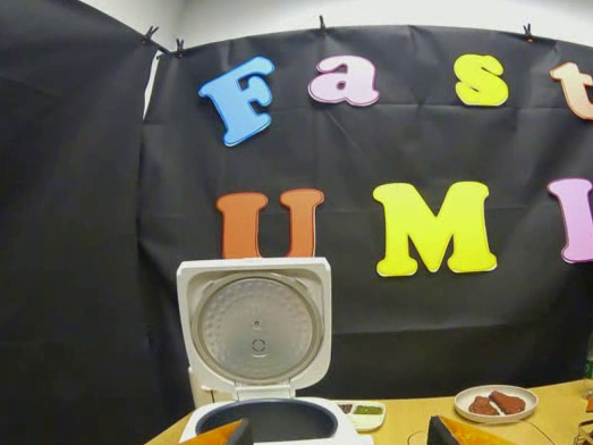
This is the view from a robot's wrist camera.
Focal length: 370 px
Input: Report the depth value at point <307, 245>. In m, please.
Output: 0.990 metres
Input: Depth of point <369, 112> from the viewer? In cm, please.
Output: 101.5 centimetres
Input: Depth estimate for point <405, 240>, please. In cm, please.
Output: 93.9 centimetres
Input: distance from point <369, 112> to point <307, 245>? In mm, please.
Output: 478 millimetres
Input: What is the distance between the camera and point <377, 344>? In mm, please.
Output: 888 millimetres
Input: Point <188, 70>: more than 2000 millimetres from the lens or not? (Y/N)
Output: N
